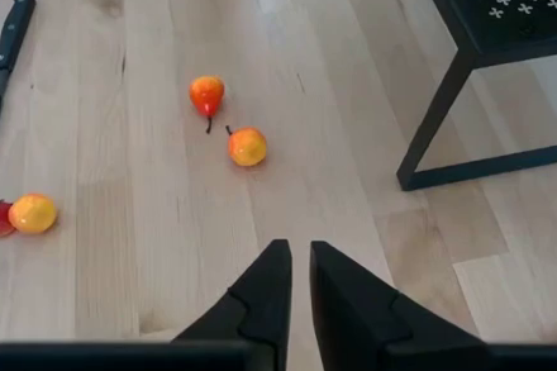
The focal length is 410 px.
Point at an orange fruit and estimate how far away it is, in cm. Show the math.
Location: (33, 212)
Opposite edges: (32, 194), (32, 232)
Span in pixels = 232 − 194 = 38 px
Physical span ≈ 2.9 cm
Distance from the camera = focal length × physical span / span in pixels = 410 × 2.9 / 38 = 31.3 cm
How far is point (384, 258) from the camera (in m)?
0.311
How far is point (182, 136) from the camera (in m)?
0.363
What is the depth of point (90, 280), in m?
0.309
